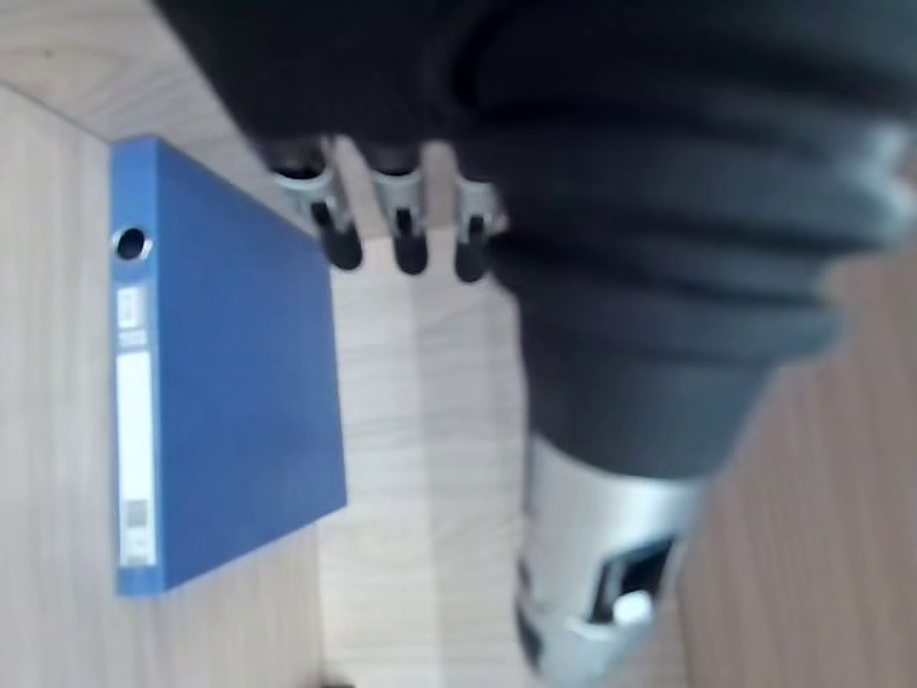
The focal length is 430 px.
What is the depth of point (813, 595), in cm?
21.1
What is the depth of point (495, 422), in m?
0.431
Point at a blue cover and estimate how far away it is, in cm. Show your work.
Location: (231, 455)
Edges: (222, 180), (231, 559)
Apparent size = sqrt((231 - 222)^2 + (559 - 180)^2) = 379 px
Physical size ≈ 28.2 cm
Distance = focal length * physical size / apparent size = 430 * 28.2 / 379 = 32.0 cm
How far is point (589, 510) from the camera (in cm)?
6.4
